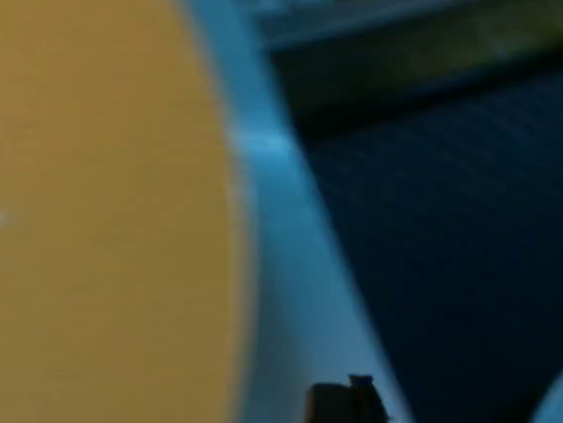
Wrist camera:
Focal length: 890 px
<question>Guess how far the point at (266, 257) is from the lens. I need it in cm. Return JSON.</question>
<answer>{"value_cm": 22.3}</answer>
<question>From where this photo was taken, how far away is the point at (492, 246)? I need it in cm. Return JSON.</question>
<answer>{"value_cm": 41.2}</answer>
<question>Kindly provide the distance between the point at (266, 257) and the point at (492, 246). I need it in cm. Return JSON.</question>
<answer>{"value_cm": 21.4}</answer>
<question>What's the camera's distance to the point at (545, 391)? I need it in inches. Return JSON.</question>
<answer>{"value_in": 15.5}</answer>
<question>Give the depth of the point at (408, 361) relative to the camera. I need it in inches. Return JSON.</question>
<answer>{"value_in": 14.9}</answer>
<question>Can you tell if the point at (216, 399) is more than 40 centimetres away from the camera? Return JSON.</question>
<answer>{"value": false}</answer>
